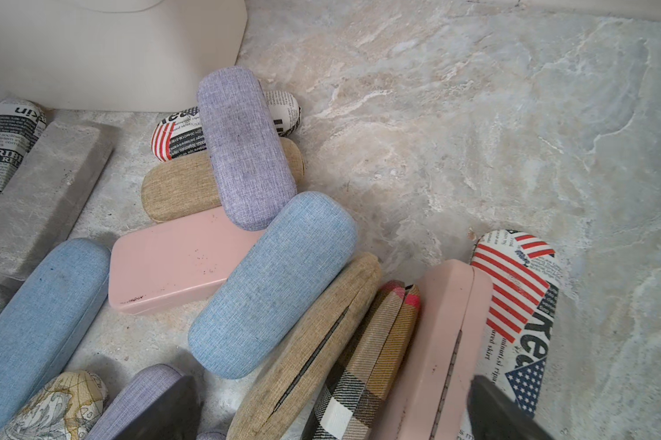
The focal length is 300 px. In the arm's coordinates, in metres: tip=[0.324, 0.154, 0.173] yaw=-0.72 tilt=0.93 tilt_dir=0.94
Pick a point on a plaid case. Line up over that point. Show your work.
Plaid case: at (361, 378)
Going straight down, the gripper lands at: (347, 383)
Error right in the image ≈ 0.009 m
Error up in the image ≈ 0.002 m
Image right, in the arm's axes = (cos(yaw), sin(yaw)) = (cos(-0.72), sin(-0.72)) = (0.752, -0.659)
Image up, in the arm's axes = (-sin(yaw), cos(yaw)) = (0.659, 0.752)
Move = error right × image right + error up × image up = 0.009 × (0.752, -0.659) + 0.002 × (0.659, 0.752) = (0.008, -0.004) m
New position = tip + move = (0.324, 0.154) + (0.008, -0.004) = (0.332, 0.150) m
Length of the move = √(0.008² + (-0.004)²) = 0.009 m
Lined up already (within 0.02 m)? 0.009 < 0.02, so yes
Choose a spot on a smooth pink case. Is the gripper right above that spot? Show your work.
Smooth pink case: at (173, 261)
Going straight down, the gripper lands at: (347, 383)
Error right in the image ≈ -0.154 m
Error up in the image ≈ 0.087 m
Image right, in the arm's axes = (cos(yaw), sin(yaw)) = (cos(-0.72), sin(-0.72)) = (0.752, -0.659)
Image up, in the arm's axes = (-sin(yaw), cos(yaw)) = (0.659, 0.752)
Move = error right × image right + error up × image up = -0.154 × (0.752, -0.659) + 0.087 × (0.659, 0.752) = (-0.058, 0.167) m
New position = tip + move = (0.324, 0.154) + (-0.058, 0.167) = (0.266, 0.321) m
Length of the move = √((-0.058)² + 0.167²) = 0.177 m
Lined up (within 0.02 m)? 0.177 ≥ 0.02, so no
